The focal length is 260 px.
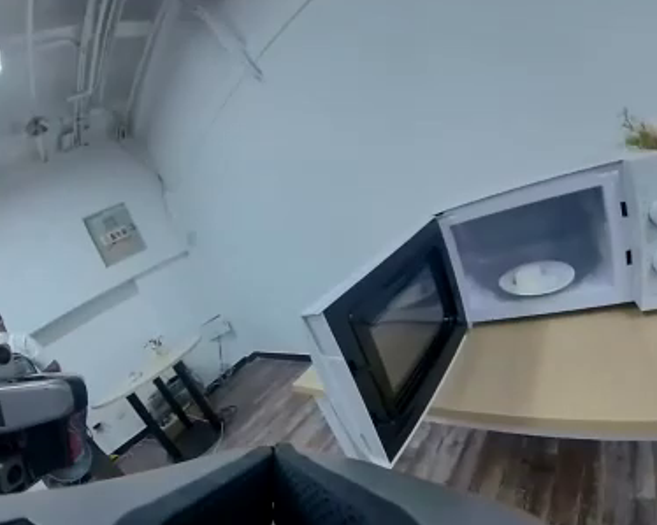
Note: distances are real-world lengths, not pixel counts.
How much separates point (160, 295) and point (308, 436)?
2040 millimetres

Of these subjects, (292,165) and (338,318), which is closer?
(338,318)

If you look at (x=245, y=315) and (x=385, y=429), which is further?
(x=245, y=315)

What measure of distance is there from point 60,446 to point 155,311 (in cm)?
265.1

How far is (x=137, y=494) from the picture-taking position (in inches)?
1.64

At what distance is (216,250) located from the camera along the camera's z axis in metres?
2.348

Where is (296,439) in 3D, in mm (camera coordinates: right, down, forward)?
(-157, 1005, 1291)

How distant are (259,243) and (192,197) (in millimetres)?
910

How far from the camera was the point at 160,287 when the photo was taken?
2362mm

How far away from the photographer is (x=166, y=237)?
2.527 m

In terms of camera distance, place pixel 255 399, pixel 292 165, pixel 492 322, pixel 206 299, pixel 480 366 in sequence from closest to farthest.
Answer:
pixel 480 366
pixel 492 322
pixel 292 165
pixel 255 399
pixel 206 299

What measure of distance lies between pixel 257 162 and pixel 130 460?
2.622 m

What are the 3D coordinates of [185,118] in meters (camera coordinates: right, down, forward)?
(-1.109, -1.237, 1.921)

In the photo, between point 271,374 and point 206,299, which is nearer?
point 271,374

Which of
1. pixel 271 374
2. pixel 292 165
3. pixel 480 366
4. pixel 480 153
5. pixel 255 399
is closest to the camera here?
pixel 480 366

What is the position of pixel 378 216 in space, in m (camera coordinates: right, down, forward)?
(0.259, -0.237, 1.407)

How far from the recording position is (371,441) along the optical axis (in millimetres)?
288

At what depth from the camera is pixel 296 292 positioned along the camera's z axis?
1960 millimetres

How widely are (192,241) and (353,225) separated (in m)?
1.865

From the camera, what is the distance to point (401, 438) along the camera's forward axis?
30.5 centimetres

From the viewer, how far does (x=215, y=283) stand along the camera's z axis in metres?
2.595

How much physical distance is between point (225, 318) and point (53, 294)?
1763 millimetres

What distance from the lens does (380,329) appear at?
0.323m
